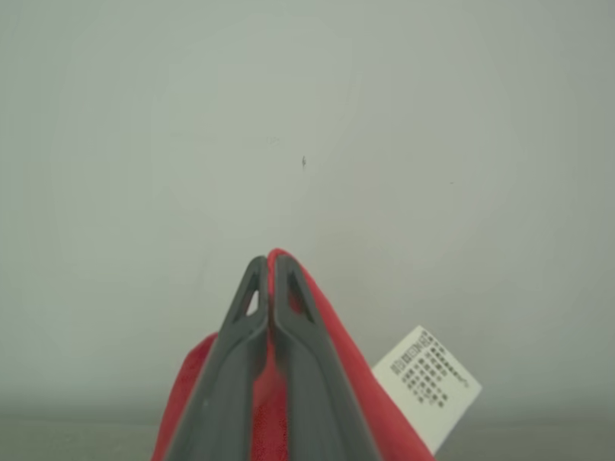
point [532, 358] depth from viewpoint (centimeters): 50.2
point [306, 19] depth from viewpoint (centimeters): 29.9
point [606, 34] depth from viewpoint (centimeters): 35.6
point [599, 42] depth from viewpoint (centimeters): 35.8
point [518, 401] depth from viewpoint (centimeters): 52.9
